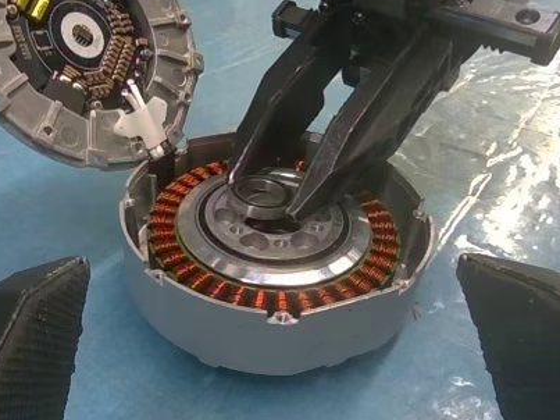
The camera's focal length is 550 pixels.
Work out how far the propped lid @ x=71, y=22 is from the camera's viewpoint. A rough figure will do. 17 cm, roughly.
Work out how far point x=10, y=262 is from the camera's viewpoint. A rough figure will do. 18 cm, roughly.
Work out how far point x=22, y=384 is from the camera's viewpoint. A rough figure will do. 7 cm, roughly.
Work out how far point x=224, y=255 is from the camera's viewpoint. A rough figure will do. 15 cm, roughly.
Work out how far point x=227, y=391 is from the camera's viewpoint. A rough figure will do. 15 cm, roughly.
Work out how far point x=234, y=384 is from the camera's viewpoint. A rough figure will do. 15 cm, roughly.
